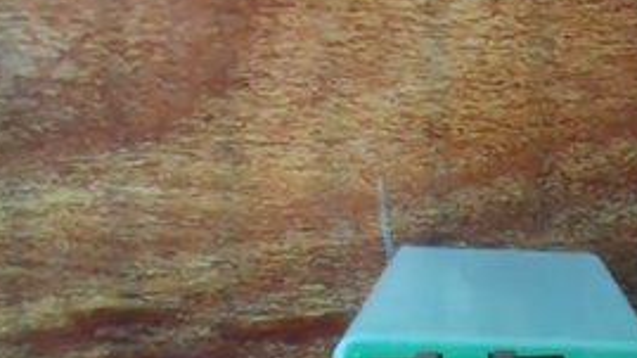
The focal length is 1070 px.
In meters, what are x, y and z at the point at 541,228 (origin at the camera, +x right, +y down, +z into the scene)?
(0.084, 0.019, 0.401)

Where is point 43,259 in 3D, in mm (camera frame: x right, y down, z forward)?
(-102, 29, 432)

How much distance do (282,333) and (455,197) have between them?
84mm

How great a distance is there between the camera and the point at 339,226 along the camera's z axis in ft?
1.355

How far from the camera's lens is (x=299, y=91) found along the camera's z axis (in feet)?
1.337

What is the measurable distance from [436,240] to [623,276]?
0.237 ft

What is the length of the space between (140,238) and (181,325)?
37 millimetres

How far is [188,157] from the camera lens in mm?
418

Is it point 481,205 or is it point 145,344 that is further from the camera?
point 145,344

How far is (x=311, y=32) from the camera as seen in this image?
1.323 feet

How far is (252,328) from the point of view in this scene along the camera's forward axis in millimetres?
424

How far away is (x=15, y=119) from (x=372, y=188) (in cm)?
13.7

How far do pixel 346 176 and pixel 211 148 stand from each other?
0.052 metres

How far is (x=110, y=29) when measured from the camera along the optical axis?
1.362 feet

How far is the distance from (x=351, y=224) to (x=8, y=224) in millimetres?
130

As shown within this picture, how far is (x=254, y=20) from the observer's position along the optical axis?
406mm

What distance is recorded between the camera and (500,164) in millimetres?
400

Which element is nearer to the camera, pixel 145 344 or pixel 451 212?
pixel 451 212

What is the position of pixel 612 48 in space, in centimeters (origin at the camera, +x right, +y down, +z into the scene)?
(10.9, -4.8, 38.6)

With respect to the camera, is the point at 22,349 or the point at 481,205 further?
the point at 22,349

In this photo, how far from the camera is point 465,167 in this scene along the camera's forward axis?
0.402 metres
